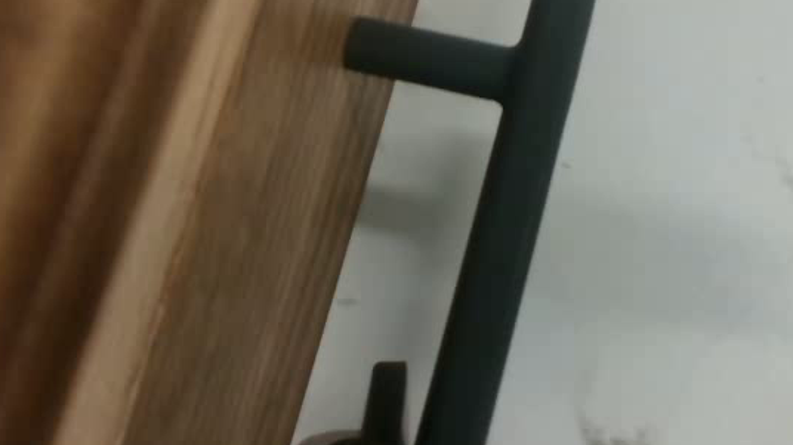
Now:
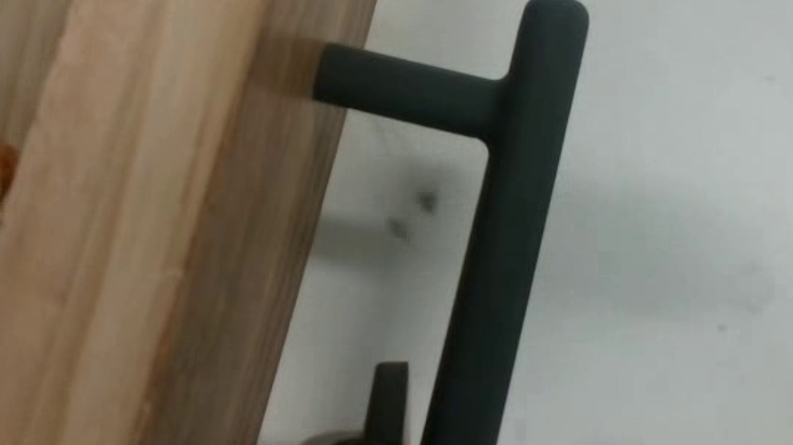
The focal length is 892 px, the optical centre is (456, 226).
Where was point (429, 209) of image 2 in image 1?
out of view
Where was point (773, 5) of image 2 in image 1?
out of view
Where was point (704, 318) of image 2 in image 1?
out of view
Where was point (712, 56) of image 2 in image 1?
out of view
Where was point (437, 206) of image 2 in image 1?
out of view
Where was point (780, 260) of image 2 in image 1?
out of view
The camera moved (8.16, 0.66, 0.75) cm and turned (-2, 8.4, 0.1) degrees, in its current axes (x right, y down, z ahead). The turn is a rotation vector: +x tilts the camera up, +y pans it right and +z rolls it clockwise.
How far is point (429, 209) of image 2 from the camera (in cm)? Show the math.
In image 1: out of view, so can't triangulate
Depth ≈ 26.2 cm
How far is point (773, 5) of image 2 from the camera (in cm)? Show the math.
In image 1: out of view, so can't triangulate
Depth ≈ 27.6 cm
